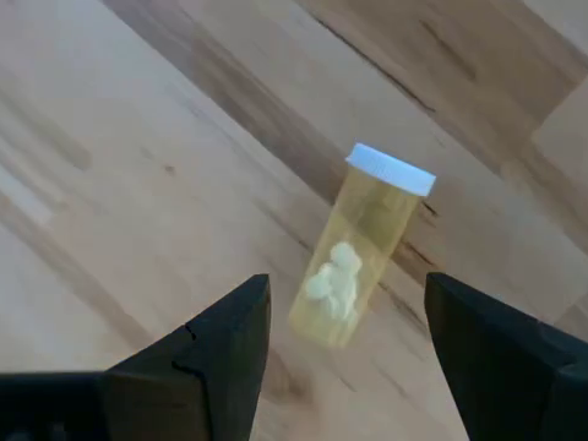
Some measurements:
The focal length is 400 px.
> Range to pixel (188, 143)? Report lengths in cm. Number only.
14.7
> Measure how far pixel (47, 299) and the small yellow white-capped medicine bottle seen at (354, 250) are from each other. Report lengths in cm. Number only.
13.1
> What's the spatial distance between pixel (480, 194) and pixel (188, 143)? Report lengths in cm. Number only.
10.4
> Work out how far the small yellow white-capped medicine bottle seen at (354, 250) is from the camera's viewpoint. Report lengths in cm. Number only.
13.6
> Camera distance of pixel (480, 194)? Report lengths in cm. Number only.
12.6
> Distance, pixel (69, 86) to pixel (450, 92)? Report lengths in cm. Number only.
14.0
